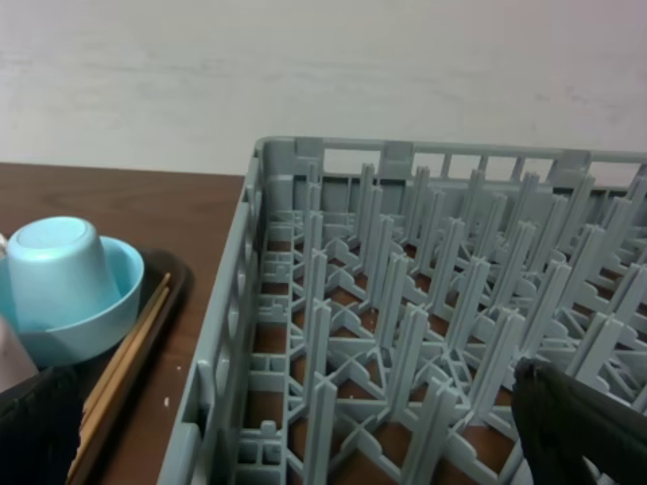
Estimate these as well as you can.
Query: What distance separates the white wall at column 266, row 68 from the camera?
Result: 517 millimetres
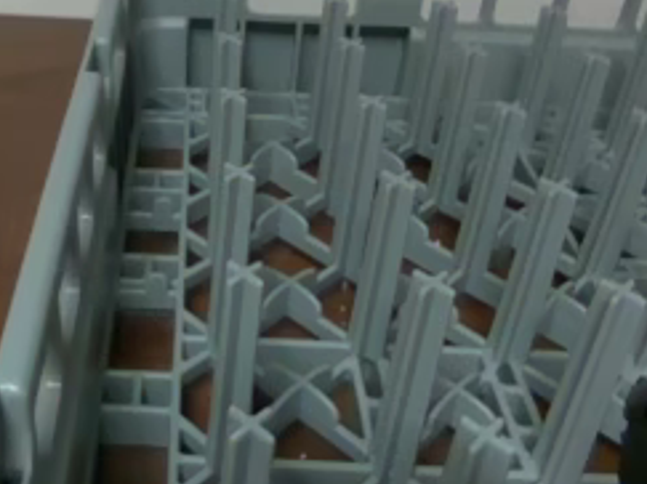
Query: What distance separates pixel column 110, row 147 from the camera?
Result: 311 millimetres
